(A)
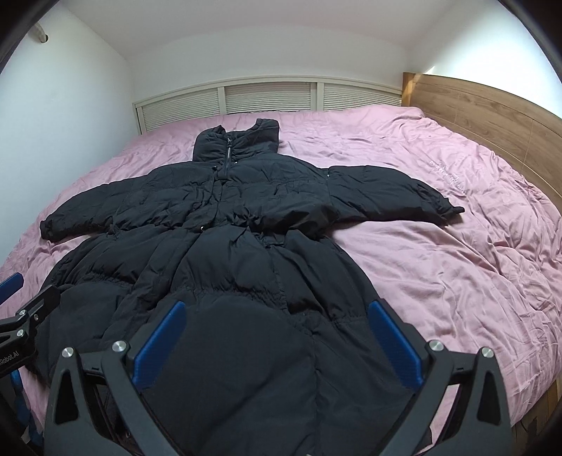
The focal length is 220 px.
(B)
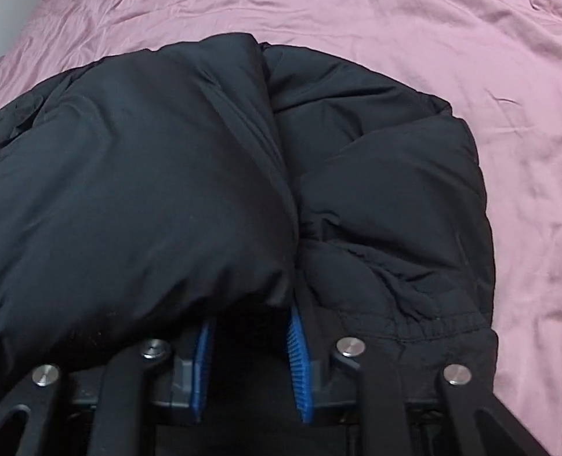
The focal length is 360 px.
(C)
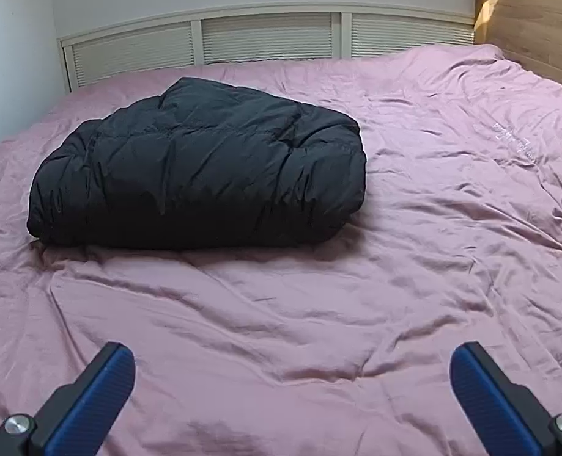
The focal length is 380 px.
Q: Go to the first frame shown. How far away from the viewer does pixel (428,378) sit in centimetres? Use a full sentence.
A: Relative to the camera, pixel (428,378) sits at a depth of 4.6 cm.
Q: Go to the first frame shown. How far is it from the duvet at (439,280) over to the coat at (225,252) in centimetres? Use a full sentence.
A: The duvet at (439,280) and the coat at (225,252) are 33.5 cm apart.
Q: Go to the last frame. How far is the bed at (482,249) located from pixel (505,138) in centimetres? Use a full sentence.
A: The distance from the bed at (482,249) to pixel (505,138) is 47.9 cm.
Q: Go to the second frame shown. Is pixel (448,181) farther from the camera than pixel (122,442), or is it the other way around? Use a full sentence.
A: For pixel (448,181) versus pixel (122,442), the deeper object is pixel (448,181).
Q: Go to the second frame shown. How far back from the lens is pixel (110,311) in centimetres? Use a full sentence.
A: The picture puts pixel (110,311) at a depth of 7.8 cm.
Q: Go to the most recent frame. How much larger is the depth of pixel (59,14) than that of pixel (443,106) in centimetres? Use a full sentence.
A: The front-to-back separation from pixel (443,106) back to pixel (59,14) is 50.1 cm.
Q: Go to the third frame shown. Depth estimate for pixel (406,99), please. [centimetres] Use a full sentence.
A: From where the picture was taken, pixel (406,99) is about 108.5 cm away.
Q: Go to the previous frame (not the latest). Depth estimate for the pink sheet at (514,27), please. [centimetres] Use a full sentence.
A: By my estimate, the pink sheet at (514,27) is 20.6 cm from the camera.
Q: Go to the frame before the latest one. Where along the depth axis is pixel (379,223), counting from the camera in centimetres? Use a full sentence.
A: Pixel (379,223) lies at roughly 15.2 cm from the camera.
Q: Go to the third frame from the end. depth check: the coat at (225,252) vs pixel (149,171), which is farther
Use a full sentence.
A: Looking at the coat at (225,252) and pixel (149,171), the one further back is pixel (149,171).
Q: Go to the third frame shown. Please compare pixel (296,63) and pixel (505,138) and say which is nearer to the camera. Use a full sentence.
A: The nearer to the camera, of pixel (296,63) and pixel (505,138), is pixel (505,138).
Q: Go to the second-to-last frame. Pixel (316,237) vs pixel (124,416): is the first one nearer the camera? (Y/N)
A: N
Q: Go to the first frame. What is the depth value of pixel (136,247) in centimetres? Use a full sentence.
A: Relative to the camera, pixel (136,247) sits at a depth of 26.3 cm.
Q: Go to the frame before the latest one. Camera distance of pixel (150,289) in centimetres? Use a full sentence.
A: The distance from the camera to pixel (150,289) comes out to 8.2 cm.
